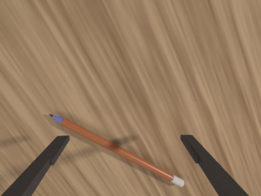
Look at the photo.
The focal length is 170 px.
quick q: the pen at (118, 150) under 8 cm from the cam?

no

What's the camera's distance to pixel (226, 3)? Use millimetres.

133 mm

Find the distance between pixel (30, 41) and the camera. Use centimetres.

13.7 cm

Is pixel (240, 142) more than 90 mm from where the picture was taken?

yes

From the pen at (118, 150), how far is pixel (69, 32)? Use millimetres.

110 mm

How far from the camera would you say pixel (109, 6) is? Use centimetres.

13.2 cm

